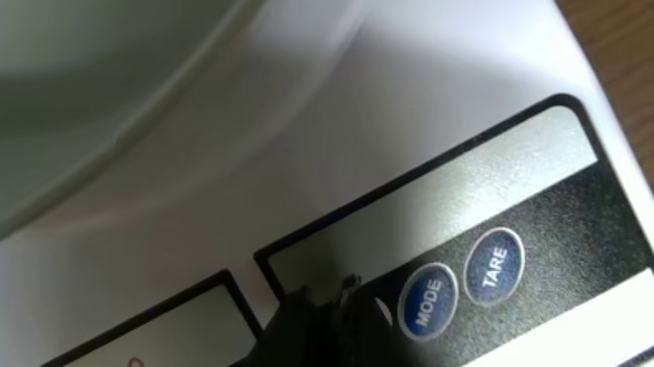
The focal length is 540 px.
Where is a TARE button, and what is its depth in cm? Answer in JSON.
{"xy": [497, 268], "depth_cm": 10.4}
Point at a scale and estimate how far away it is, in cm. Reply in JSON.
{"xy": [494, 33], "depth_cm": 10.2}
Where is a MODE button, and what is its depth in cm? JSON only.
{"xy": [429, 303], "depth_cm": 10.4}
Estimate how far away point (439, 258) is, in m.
0.103
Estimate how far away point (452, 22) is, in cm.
10.2
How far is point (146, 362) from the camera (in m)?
0.103
